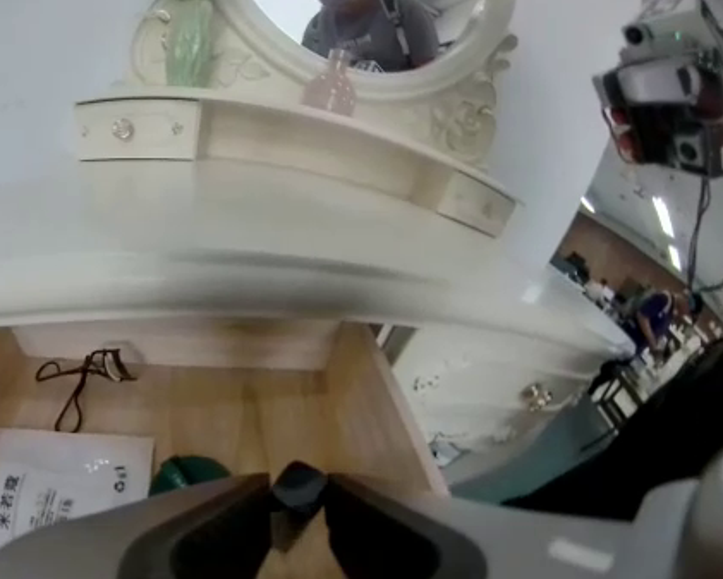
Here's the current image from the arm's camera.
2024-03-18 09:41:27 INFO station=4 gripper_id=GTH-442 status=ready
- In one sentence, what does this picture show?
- A gripper reaches toward an open wooden drawer in a cream-coloured dressing table with a mirror, with people working in a room in the background.
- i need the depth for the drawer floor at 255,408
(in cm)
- 17.7cm.
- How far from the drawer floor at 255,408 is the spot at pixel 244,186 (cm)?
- 20.1cm.
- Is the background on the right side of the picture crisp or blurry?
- Blurry
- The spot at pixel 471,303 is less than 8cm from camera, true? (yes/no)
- No.
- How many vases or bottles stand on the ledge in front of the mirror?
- Two
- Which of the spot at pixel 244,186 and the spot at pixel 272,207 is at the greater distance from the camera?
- The spot at pixel 244,186.
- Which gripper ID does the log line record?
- GTH-442
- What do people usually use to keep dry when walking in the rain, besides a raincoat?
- An umbrella
